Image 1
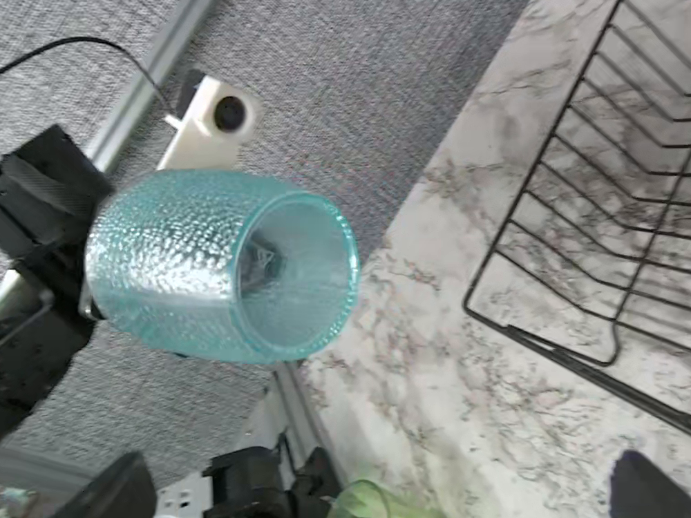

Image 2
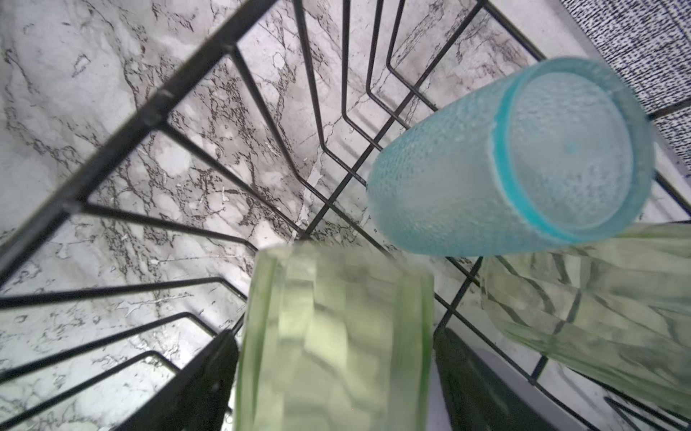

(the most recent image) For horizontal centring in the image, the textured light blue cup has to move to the left.
